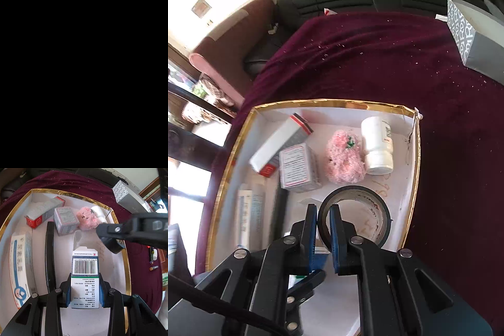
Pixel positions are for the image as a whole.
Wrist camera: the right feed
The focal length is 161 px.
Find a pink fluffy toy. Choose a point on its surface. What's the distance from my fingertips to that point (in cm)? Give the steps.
Where the fingertips would meet: pixel (325, 216), depth ≈ 12.9 cm
Pink fluffy toy: pixel (345, 160), depth ≈ 15.4 cm
Ahead = object depth - fingertip depth = 15.4 - 12.9 = 2.5 cm
Right of the fingertips ≈ 1.9 cm
Down from the fingertips ≈ -4.8 cm
Straight-line distance = √(ahead² + right² + down²) = √(2.5² + 1.9² + (-4.8)²) = 5.7 cm
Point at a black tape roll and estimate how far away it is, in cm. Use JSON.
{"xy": [355, 209], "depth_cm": 16.2}
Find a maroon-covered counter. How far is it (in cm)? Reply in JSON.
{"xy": [446, 129], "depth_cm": 15.2}
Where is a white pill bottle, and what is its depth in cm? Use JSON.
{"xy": [377, 144], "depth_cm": 14.9}
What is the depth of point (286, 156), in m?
0.18
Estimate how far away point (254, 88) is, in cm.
29.0
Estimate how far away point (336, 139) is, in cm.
16.2
